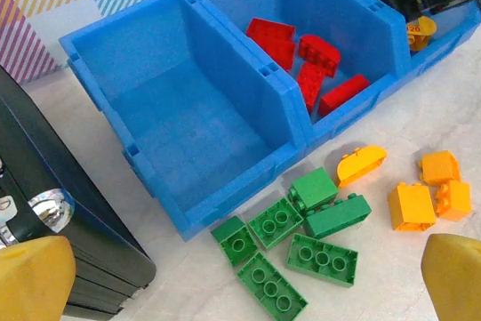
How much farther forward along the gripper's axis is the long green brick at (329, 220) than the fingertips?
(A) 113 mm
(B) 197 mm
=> B
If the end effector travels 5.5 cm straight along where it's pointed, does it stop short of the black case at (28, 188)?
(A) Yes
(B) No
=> A
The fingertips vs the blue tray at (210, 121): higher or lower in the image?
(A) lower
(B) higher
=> A
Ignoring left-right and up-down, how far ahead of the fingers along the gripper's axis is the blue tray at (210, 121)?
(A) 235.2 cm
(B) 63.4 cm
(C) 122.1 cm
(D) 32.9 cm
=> D
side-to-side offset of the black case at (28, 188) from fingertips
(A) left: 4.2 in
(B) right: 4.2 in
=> A
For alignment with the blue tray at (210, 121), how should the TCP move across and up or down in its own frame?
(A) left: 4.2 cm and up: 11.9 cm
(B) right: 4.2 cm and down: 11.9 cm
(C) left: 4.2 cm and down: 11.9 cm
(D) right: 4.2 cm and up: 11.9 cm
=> C
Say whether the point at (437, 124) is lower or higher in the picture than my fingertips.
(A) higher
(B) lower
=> A
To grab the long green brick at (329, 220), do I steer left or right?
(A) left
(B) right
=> B
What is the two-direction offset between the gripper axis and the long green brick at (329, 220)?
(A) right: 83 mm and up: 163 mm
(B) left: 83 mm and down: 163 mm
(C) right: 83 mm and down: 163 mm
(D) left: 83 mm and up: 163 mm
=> C
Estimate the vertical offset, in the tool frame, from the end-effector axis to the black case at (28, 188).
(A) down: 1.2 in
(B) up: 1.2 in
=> A
